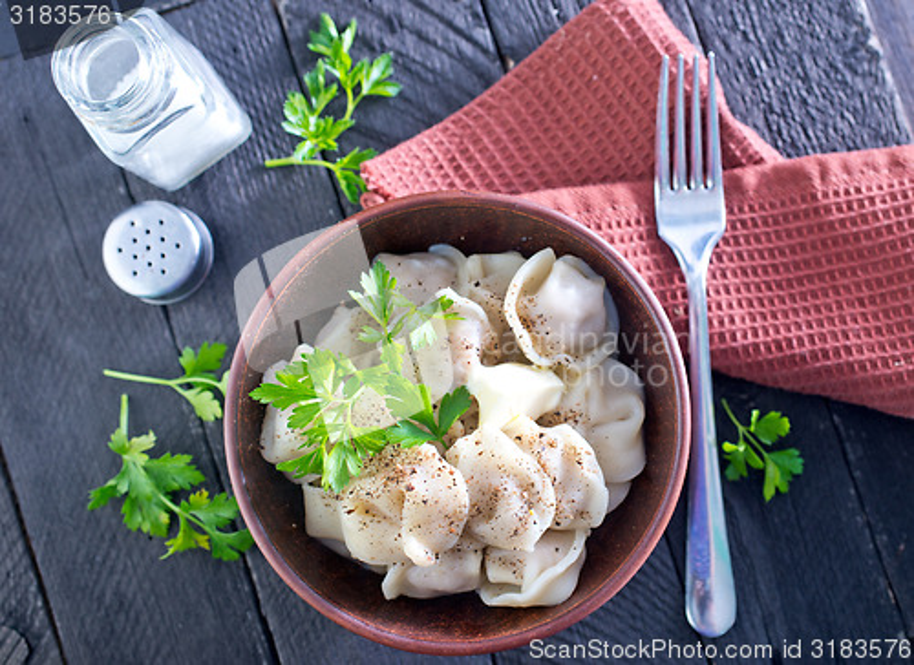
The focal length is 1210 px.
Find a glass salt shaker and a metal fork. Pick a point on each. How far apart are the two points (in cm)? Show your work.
Glass salt shaker: at (148, 97), depth ≈ 41.2 cm
Metal fork: at (693, 251), depth ≈ 42.3 cm
Gap across the image ≈ 19.4 cm
Depth gap = 42.3 − 41.2 = 1.1 cm
Distance = √(gap across the image² + depth gap²) = √(19.4² + 1.1²) = 19.4 cm
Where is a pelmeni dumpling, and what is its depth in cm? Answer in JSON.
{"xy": [607, 419], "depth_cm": 39.4}
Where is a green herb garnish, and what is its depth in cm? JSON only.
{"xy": [346, 384], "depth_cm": 37.2}
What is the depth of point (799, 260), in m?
0.43
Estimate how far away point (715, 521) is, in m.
0.43
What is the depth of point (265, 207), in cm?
45.8
